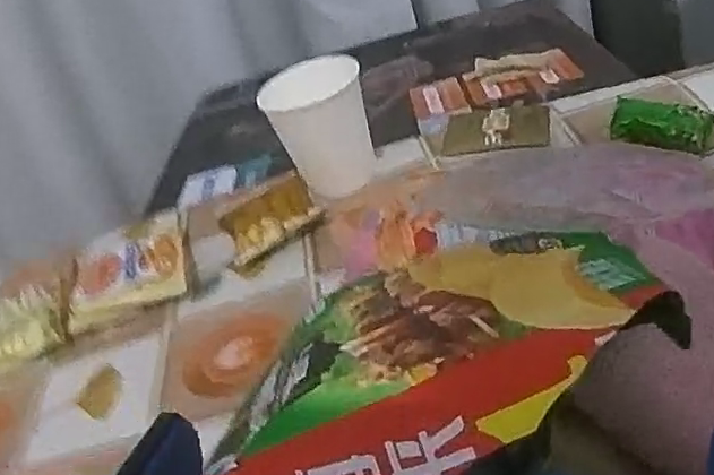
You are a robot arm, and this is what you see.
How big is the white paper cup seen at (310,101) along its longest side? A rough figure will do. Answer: Roughly 4 inches.
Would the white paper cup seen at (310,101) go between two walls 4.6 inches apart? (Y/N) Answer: Y.
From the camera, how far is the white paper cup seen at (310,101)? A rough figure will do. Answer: Roughly 19 inches.
